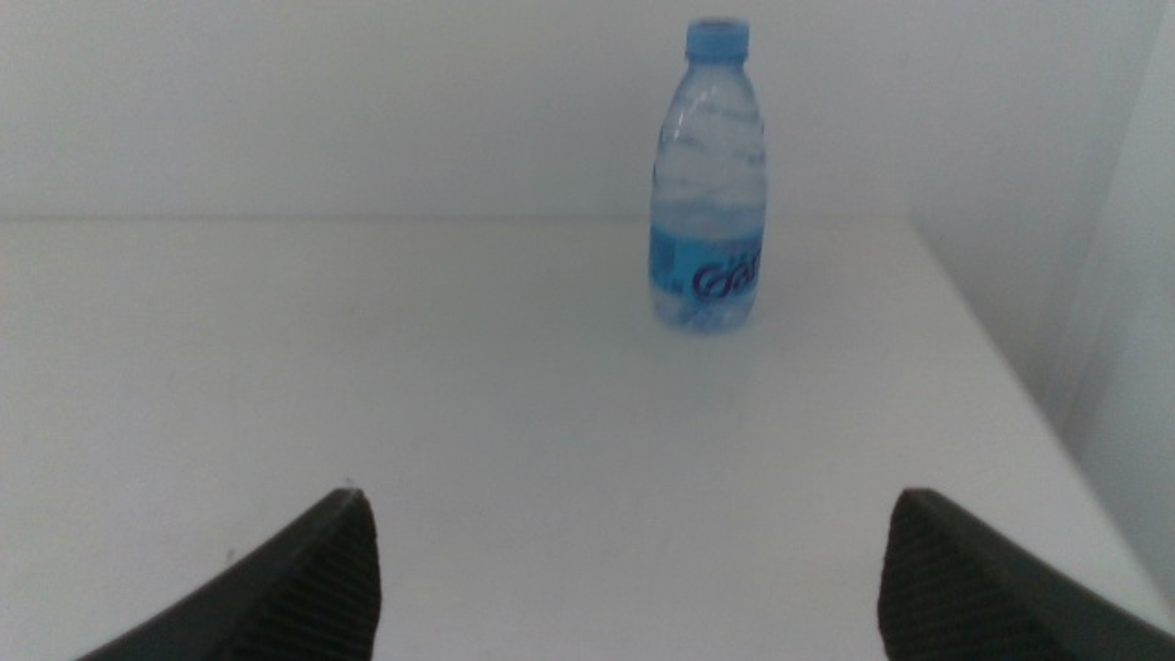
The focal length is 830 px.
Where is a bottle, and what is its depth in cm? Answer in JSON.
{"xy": [707, 208], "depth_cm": 44.4}
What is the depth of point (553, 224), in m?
0.625
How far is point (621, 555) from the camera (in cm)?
33.6
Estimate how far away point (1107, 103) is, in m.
0.573
